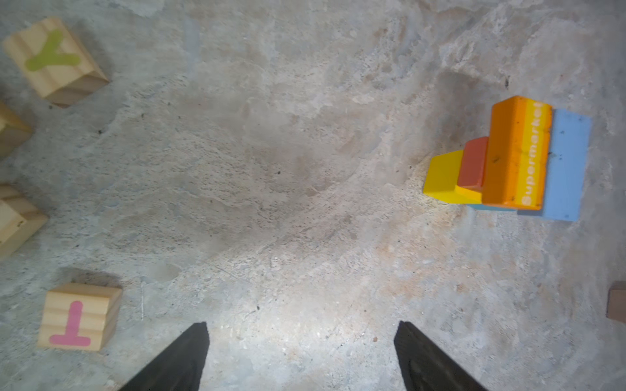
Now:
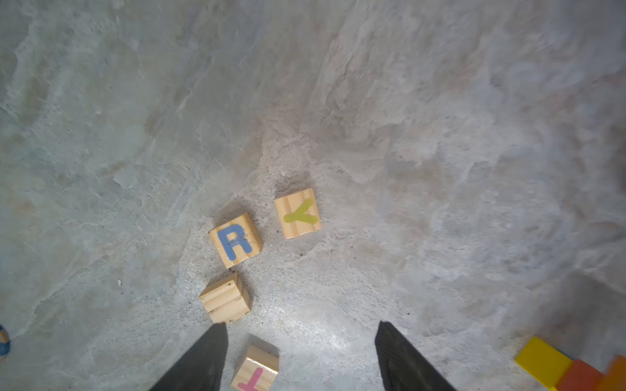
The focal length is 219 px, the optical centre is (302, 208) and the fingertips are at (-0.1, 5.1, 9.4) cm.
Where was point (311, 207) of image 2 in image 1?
[64, 42]
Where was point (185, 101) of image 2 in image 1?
out of view
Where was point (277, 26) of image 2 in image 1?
out of view
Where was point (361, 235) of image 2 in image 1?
[175, 85]
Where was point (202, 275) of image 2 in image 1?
out of view
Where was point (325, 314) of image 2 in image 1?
[167, 205]
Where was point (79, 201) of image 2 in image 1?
out of view
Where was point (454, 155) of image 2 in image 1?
out of view
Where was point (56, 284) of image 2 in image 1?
out of view
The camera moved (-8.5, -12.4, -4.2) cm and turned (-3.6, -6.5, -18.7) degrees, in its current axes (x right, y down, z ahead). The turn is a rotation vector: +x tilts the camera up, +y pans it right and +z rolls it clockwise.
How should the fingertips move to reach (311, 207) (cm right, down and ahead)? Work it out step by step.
Match in image 1: (64, 42)
Lens distortion: small
Corrected for the turn = (64, 42) rotated by (3.6, 6.5, 18.7) degrees = (163, -26)
Parallax in y = -26 − 207 = -233 px
Pixels from centre = -26 − 208 = -234 px
Depth = (focal length × move down − pixels from centre × move ahead) ÷ parallax = (219 × (-12.4) − (-234) × (-4.2)) ÷ (-233) = (-2715.6 − 982.8) ÷ (-233) = -3698.4 ÷ (-233) = 15.9 cm
Right of the camera = (x − centre x) × depth ÷ focal length = (311 − 302) × 15.9 ÷ 219 = 0.7 cm
Down from the camera = (y − centre y) × depth ÷ focal length = (207 − 208) × 15.9 ÷ 219 = -0.1 cm
From the fingertips = (right, down, depth) − fingertips = (0.7, -0.1, 15.9) − (-0.1, 5.1, 9.4) = (0.8, -5.2, 6.5) cm
Between the fingers? no
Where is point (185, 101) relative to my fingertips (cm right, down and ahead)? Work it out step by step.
Match in image 1: out of view, so can't triangulate
Estimated depth ≈ 16.1 cm
Right of the camera ≈ -8.6 cm
Down from the camera ≈ -7.4 cm
From the fingertips = (right, down, depth) − fingertips = (-8.6, -7.4, 16.1) − (-0.1, 5.1, 9.4) = (-8.5, -12.5, 6.7) cm
Between the fingers? no
